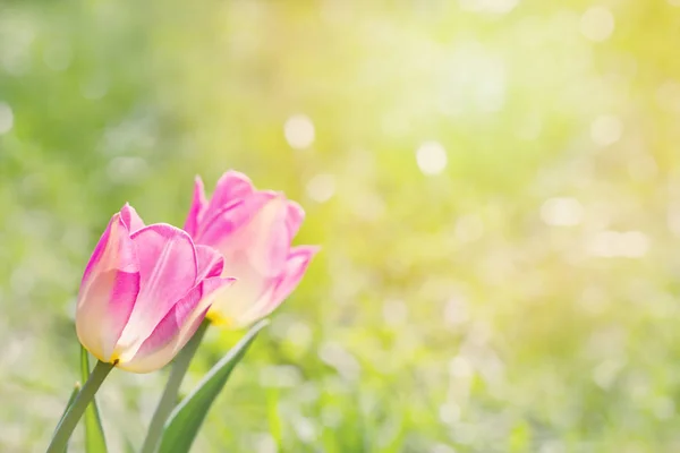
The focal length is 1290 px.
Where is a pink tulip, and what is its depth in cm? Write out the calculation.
Position in the image: (145, 292)
Endpoints: (107, 361), (179, 229)
Size in pixels = √((179 - 107)² + (361 - 229)²) = 150 px
True size ≈ 6.0 cm
Depth = focal length · true size / size in pixels = 1290 · 6.0 / 150 = 51.6 cm
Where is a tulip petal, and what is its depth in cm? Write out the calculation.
Position in the image: (108, 290)
Endpoints: (95, 356), (120, 214)
Size in pixels = √((120 - 95)² + (356 - 214)²) = 144 px
True size ≈ 5.7 cm
Depth = focal length · true size / size in pixels = 1290 · 5.7 / 144 = 51.1 cm
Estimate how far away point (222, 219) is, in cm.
57.1
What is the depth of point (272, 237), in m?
0.58
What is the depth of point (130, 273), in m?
0.51
